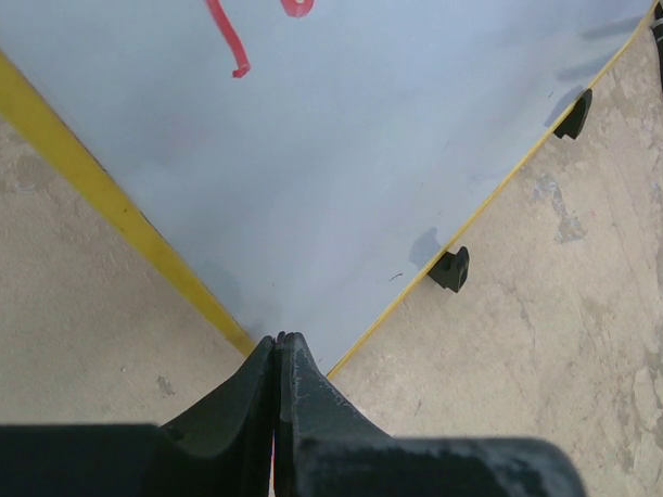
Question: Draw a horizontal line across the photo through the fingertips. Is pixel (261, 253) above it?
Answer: yes

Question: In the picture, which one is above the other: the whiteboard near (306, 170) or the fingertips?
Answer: the whiteboard near (306, 170)

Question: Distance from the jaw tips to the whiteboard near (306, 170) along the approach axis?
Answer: 0.6 inches

